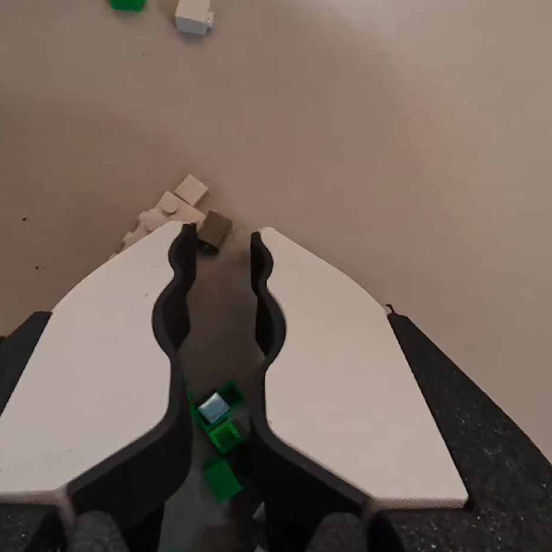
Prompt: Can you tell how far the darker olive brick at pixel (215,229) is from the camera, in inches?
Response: Approximately 5.7 in

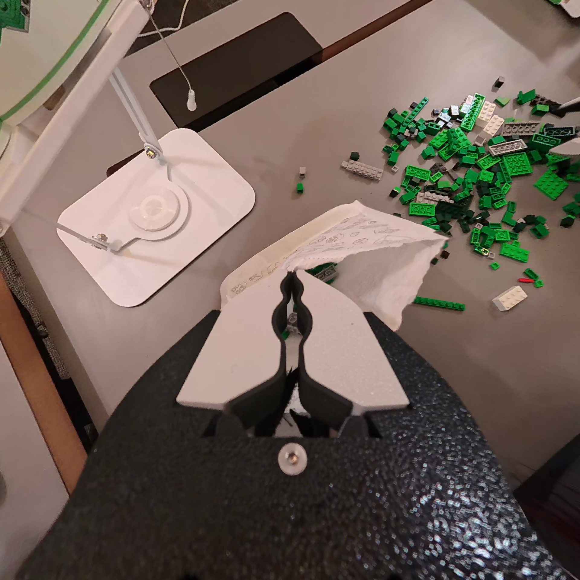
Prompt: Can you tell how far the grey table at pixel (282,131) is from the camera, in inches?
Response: Approximately 13.7 in

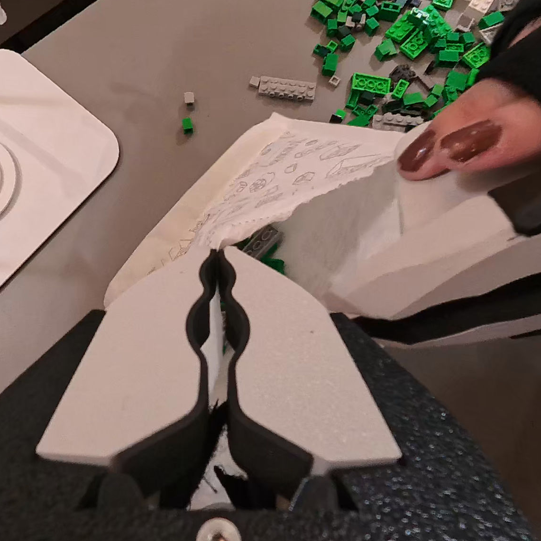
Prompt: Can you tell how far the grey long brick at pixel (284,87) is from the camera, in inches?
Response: Approximately 13.3 in

